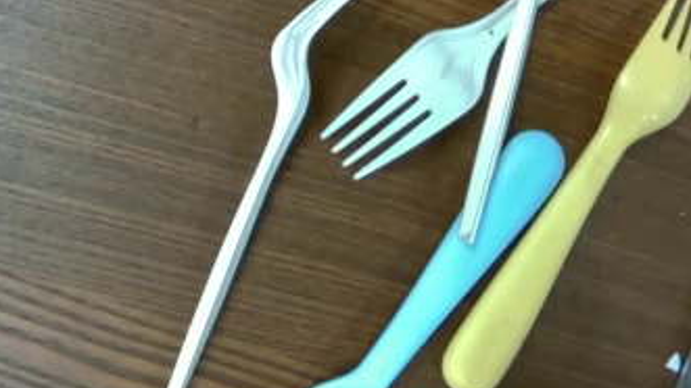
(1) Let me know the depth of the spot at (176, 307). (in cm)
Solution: About 21.8 centimetres.
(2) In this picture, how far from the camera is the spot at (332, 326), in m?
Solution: About 0.228 metres.
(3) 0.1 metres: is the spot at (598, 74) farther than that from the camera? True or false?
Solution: True.
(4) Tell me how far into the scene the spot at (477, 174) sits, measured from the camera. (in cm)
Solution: About 22.5 centimetres.
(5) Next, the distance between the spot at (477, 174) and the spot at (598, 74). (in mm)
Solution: About 59 millimetres.
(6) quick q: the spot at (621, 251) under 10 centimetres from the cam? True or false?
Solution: False.
